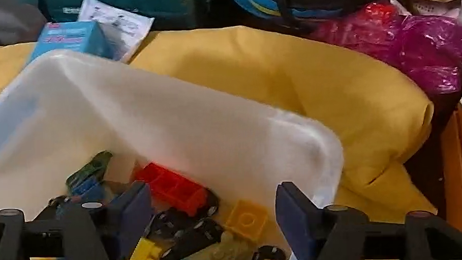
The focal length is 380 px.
Input: A guess about which side of the yellow brick at pixel column 245, row 217 the red brick at pixel column 175, row 183 is on turned out correct. Which side was guessed, right or left?
A: left
B: right
Output: A
Input: To narrow the gap between the yellow brick at pixel column 245, row 217 and the red brick at pixel column 175, row 183 by nudging only the red brick at pixel column 175, row 183, which side of the red brick at pixel column 175, row 183 do you touch, right or left, in the camera's view?
A: left
B: right
Output: A
